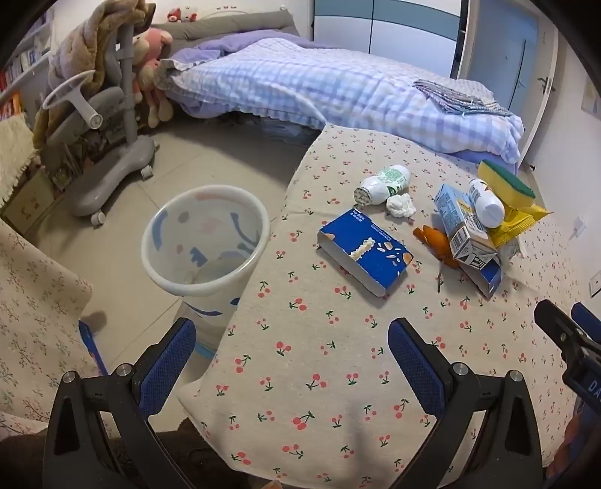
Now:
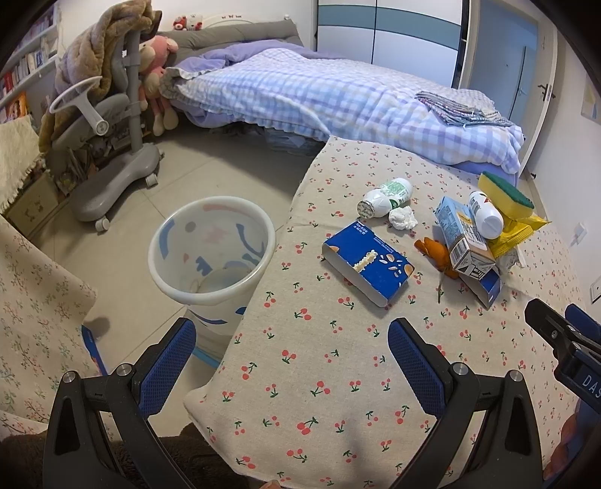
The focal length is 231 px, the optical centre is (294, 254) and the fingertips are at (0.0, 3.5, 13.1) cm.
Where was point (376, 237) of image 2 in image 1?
[374, 225]
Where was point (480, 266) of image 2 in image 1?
[481, 255]
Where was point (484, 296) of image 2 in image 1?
[484, 287]
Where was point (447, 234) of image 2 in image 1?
[447, 222]
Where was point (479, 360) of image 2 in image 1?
[479, 353]
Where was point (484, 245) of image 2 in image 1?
[485, 234]
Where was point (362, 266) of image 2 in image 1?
[359, 254]
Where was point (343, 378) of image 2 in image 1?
[340, 371]
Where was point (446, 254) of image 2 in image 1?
[446, 242]
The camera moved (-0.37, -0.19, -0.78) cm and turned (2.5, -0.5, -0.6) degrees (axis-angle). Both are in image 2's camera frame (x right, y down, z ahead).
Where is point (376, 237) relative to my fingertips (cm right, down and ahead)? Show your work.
Match in image 1: (374, 225)
Lens distortion: small
With the camera's turn undone = (374, 225) rotated by (-2.5, 0.5, 0.6) degrees = (376, 236)
Shift in y = 236 - 237 = -1 px, too small to triangulate
Depth ≈ 24.8 cm
Right of the camera ≈ 9.3 cm
Down from the camera ≈ -1.8 cm
From the fingertips = (right, down, depth) - fingertips = (9.3, -1.8, 24.8) - (0.0, 3.5, 13.1) = (9.3, -5.3, 11.7) cm
Would closing now pinch that exact spot? no
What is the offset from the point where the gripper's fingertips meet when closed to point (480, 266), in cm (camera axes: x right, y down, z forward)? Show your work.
Match in image 1: (481, 255)
Lens distortion: too large to triangulate
Depth ≈ 19.4 cm
Right of the camera ≈ 20.5 cm
Down from the camera ≈ 1.3 cm
From the fingertips = (right, down, depth) - fingertips = (20.5, 1.3, 19.4) - (0.0, 3.5, 13.1) = (20.5, -2.2, 6.3) cm
Would closing now pinch that exact spot? no
